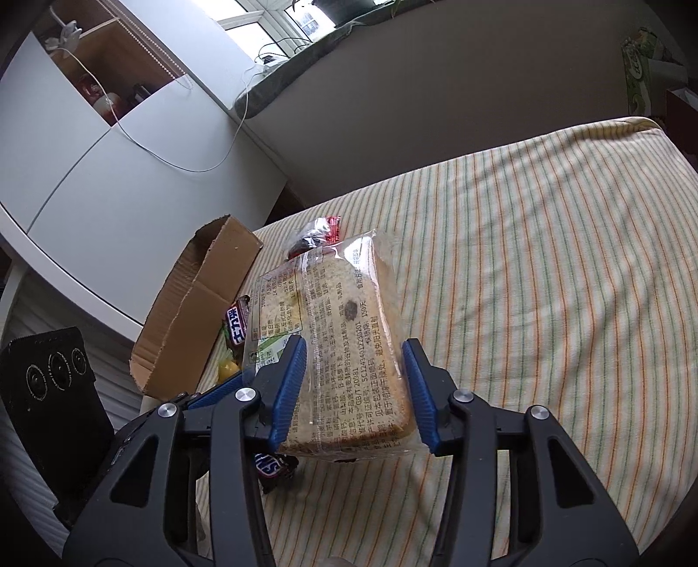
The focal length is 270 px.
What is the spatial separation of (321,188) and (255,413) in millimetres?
859

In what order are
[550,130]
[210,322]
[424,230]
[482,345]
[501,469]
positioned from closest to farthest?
[501,469] < [482,345] < [424,230] < [210,322] < [550,130]

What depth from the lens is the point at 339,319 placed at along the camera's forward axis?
12.0cm

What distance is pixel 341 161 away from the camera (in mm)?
750

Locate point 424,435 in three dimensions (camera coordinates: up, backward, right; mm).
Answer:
(-51, -72, 23)

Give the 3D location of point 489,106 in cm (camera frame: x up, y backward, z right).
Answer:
(41.2, -49.4, 33.9)

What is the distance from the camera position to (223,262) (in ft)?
1.013

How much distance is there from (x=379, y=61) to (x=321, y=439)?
0.675 m

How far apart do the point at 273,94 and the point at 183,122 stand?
0.850 ft

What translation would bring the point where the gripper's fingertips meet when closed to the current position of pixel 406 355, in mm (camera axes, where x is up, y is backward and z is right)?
(4, 25, 22)

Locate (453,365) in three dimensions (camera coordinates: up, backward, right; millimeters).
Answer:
(-53, -145, 61)

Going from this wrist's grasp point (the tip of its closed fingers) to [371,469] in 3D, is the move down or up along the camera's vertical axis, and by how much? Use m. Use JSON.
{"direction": "down", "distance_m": 0.080}

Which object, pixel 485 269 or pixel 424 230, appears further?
pixel 424 230

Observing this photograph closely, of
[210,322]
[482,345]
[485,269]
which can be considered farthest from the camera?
[210,322]

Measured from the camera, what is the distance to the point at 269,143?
2.428ft

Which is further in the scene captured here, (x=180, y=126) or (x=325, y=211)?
(x=180, y=126)

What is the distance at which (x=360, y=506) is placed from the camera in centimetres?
11.7

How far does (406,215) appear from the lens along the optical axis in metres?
0.236

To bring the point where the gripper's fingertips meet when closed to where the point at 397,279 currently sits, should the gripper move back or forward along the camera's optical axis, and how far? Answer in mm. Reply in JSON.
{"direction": "forward", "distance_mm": 75}

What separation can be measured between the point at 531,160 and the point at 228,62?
96.6 cm

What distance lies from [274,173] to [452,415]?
0.873 metres

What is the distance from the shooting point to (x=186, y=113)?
532 mm

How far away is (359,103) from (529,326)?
2.134 feet

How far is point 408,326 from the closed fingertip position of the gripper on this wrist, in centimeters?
6.1

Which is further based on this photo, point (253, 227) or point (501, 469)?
point (253, 227)

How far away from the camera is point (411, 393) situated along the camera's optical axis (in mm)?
92

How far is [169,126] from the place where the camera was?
1.625 ft
